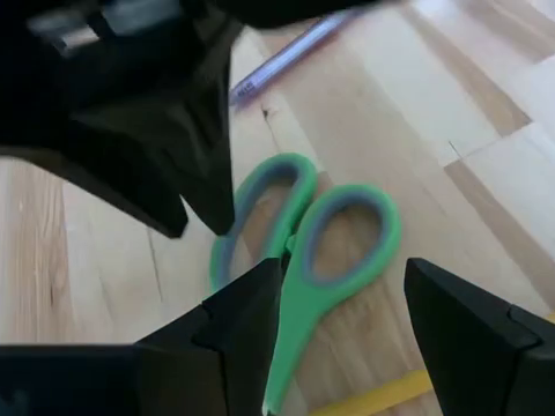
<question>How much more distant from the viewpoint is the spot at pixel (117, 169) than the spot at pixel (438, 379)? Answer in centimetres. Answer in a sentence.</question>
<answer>The range offset of the spot at pixel (117, 169) beyond the spot at pixel (438, 379) is 5.2cm.</answer>
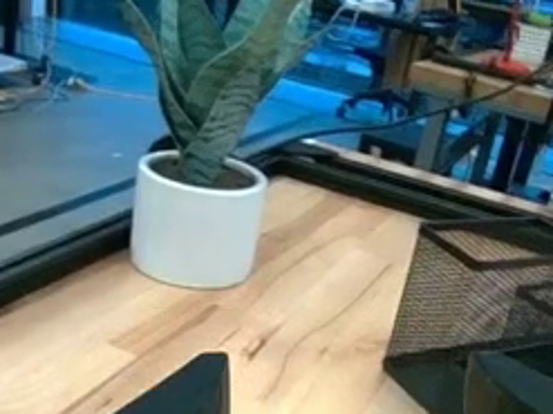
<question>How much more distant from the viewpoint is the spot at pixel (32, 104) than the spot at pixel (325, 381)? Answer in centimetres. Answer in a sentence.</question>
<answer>The range offset of the spot at pixel (32, 104) beyond the spot at pixel (325, 381) is 348.7cm.</answer>
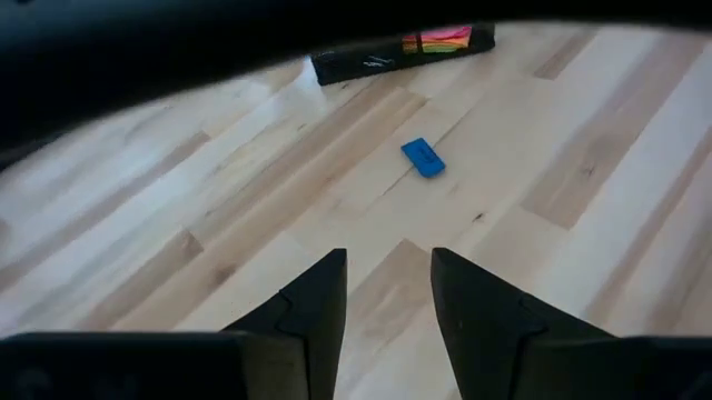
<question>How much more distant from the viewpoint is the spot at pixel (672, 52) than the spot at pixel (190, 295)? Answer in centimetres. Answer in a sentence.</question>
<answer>The range offset of the spot at pixel (672, 52) beyond the spot at pixel (190, 295) is 5.7cm.</answer>
